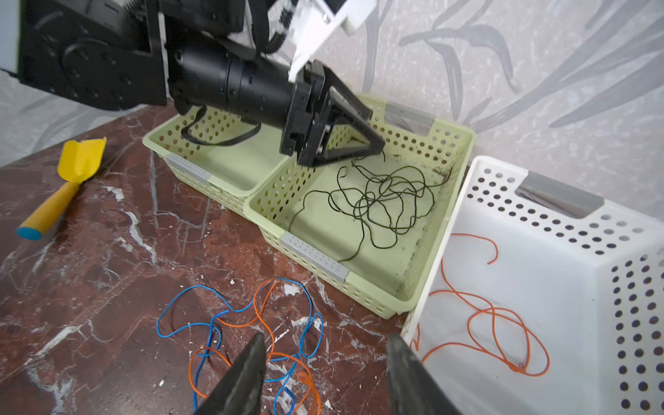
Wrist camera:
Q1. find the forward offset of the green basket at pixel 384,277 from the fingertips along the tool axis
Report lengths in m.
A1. About 0.175 meters

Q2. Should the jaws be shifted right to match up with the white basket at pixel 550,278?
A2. Yep

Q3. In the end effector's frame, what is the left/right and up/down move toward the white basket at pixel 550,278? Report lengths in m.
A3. Right: 0.292 meters and down: 0.124 meters

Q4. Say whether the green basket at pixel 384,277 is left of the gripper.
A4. Nope

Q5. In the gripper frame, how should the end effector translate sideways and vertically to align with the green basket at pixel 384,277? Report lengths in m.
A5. Right: 0.076 meters and down: 0.124 meters

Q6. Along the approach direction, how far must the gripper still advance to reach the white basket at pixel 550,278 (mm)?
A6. About 173 millimeters

